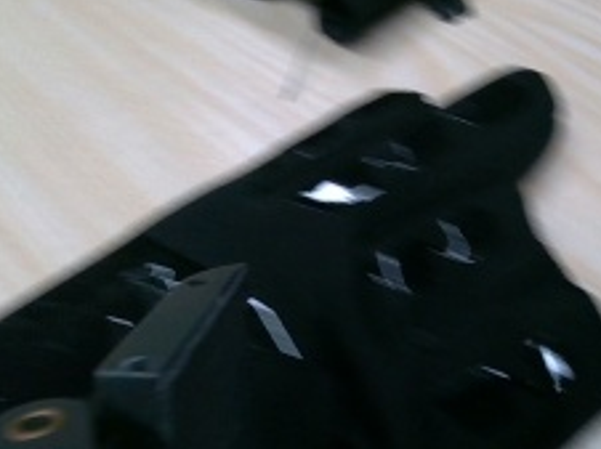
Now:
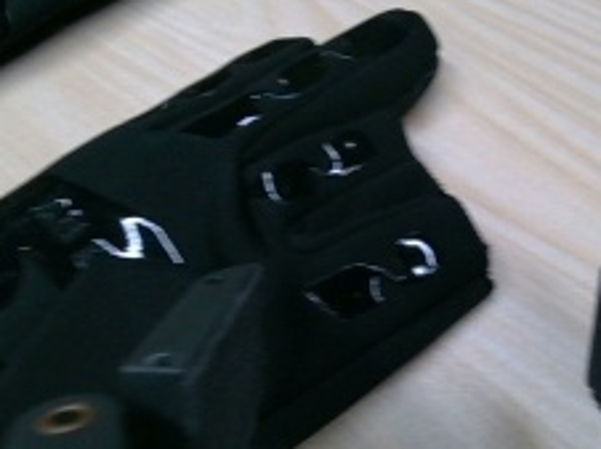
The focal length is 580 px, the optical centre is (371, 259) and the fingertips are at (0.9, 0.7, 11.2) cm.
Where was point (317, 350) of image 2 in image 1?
out of view
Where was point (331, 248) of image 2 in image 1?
[454, 346]
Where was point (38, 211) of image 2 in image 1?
[128, 276]
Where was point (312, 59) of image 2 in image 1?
[434, 125]
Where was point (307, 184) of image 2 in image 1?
[425, 268]
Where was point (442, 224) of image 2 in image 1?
[573, 322]
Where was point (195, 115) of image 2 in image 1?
[304, 180]
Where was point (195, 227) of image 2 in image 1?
[309, 312]
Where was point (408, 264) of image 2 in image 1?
[539, 372]
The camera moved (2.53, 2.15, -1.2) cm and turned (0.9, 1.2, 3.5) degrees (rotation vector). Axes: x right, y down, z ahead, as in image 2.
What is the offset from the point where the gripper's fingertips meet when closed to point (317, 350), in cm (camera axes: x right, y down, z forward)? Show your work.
Same point in image 1: out of view, so can't triangulate
Estimated depth: about 12.5 cm
Right of the camera = (x - centre x) * depth / focal length = (317 - 371) * 12.5 / 580 = -1.2 cm
Down from the camera = (y - centre y) * depth / focal length = (350 - 259) * 12.5 / 580 = 2.0 cm
Offset = (right, down, depth) - fingertips = (-1.2, 2.0, 12.5) - (0.9, 0.7, 11.2) = (-2.1, 1.3, 1.3) cm
Would the fingertips close on that exact spot? maybe
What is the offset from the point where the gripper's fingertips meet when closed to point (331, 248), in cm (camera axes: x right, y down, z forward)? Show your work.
Same point in image 1: (454, 346)
Lens distortion: small
With the camera's turn undone = (454, 346) rotated by (-0.9, -1.2, -3.5) degrees = (447, 350)
Disparity in x = 447 - 331 = 116 px
Pixels from centre = 447 - 371 = 76 px
Depth = (focal length * move right - pixels from centre * move ahead) / disparity = (580 * 2.53 - 76 * (-1.2)) / 116 = (1467.4 - (-91.2)) / 116 = 1558.6 / 116 = 13.4 cm
Right of the camera = (x - centre x) * depth / focal length = (331 - 371) * 13.4 / 580 = -0.9 cm
Down from the camera = (y - centre y) * depth / focal length = (248 - 259) * 13.4 / 580 = -0.3 cm
Offset = (right, down, depth) - fingertips = (-0.9, -0.3, 13.4) - (0.9, 0.7, 11.2) = (-1.8, -1.0, 2.2) cm
Would the fingertips close on that exact spot? no
